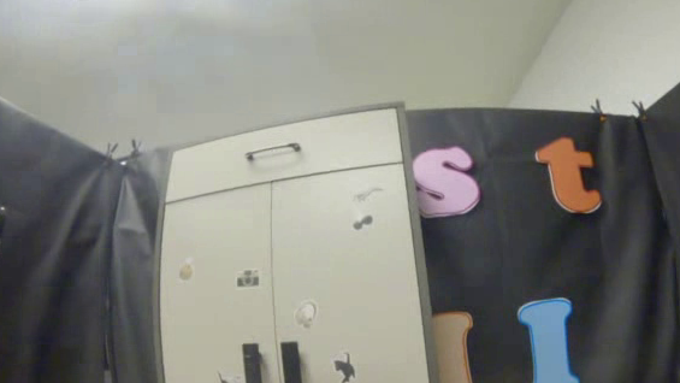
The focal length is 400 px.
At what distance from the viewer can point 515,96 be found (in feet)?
7.887

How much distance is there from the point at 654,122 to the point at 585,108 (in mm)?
272

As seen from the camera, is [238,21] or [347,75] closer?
[238,21]

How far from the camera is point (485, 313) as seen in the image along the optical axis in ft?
2.864

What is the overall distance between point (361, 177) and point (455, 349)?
0.538m

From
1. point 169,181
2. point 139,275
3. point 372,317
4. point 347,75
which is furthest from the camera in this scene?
point 347,75

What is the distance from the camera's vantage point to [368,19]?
2009 mm

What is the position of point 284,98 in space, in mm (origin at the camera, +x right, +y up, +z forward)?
(-394, 745, 2614)

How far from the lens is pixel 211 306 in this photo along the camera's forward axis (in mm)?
672

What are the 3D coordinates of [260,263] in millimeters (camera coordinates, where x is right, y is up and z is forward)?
(-148, -143, 690)

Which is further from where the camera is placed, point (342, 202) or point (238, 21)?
point (238, 21)

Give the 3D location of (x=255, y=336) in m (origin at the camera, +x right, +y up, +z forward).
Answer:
(-0.158, -0.281, 0.631)

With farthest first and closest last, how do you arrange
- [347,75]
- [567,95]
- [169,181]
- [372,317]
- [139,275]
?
[347,75] → [567,95] → [139,275] → [169,181] → [372,317]

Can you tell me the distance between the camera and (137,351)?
0.958 metres

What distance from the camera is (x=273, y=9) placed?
190.1 centimetres

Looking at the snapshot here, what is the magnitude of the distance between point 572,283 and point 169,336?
991mm

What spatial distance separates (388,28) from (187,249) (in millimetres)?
1873

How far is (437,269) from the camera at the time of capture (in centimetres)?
94.2

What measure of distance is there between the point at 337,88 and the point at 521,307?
2076mm

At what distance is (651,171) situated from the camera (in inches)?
37.95

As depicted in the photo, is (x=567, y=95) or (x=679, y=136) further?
(x=567, y=95)

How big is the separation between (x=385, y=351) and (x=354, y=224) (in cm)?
25.6

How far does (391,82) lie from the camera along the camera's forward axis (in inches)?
98.12
